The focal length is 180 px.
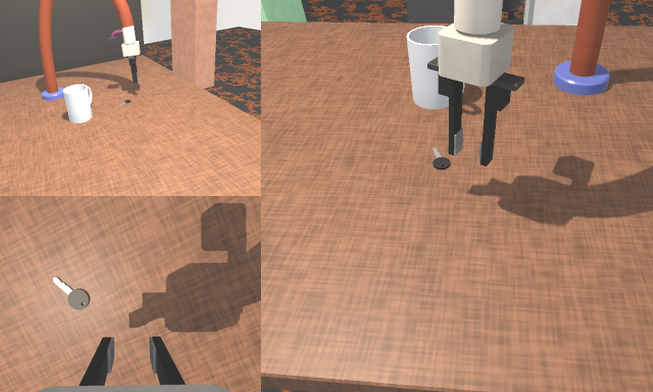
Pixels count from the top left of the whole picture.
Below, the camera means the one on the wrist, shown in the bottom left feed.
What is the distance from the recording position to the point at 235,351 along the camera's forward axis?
200mm

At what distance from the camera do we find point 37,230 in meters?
0.187

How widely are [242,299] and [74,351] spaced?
19.6 centimetres

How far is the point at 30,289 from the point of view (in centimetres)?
19.5

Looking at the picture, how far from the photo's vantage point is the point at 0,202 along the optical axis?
184 mm

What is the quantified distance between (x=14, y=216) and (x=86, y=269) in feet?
0.304

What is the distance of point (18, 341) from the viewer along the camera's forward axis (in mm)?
203

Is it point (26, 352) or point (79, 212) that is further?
point (26, 352)

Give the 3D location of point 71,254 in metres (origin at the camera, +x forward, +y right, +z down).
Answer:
(0.189, -0.063, -0.042)

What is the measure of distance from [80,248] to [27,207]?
68 millimetres

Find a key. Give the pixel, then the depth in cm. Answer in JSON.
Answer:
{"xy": [74, 295], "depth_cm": 19.2}

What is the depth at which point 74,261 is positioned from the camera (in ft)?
0.625

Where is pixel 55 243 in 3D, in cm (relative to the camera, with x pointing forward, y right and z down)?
(18.8, -8.0, -5.4)

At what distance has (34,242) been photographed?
0.618 ft

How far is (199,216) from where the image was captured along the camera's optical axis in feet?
0.598

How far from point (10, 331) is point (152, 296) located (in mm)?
167
